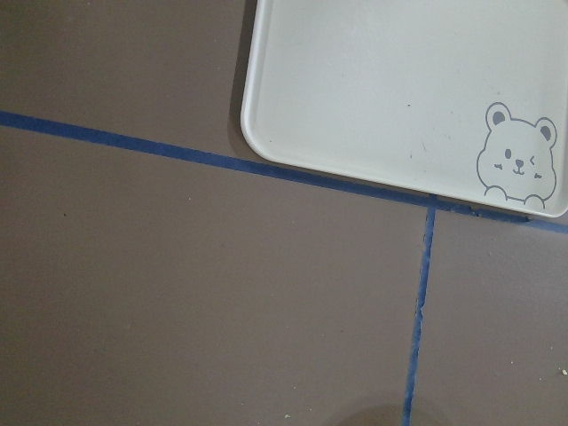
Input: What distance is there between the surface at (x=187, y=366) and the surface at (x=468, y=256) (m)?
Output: Close to 0.29 m.
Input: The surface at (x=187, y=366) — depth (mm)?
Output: 324 mm.
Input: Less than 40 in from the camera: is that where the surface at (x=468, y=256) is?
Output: yep
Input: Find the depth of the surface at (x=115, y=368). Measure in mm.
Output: About 306 mm from the camera.
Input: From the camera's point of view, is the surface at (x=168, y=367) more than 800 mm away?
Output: nope
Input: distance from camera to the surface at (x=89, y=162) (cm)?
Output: 30 cm, roughly.
